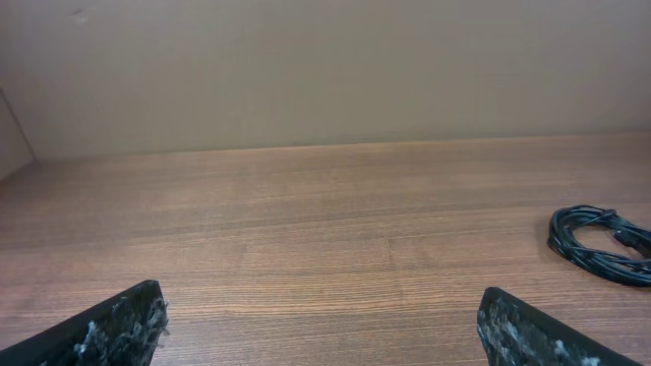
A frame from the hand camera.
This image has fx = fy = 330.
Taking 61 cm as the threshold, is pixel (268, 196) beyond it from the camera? Nope
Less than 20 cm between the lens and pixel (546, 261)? Nope
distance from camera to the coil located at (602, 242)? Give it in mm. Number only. 360
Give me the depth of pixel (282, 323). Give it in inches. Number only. 11.4
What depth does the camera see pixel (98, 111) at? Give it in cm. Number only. 60.0
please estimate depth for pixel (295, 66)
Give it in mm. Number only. 570
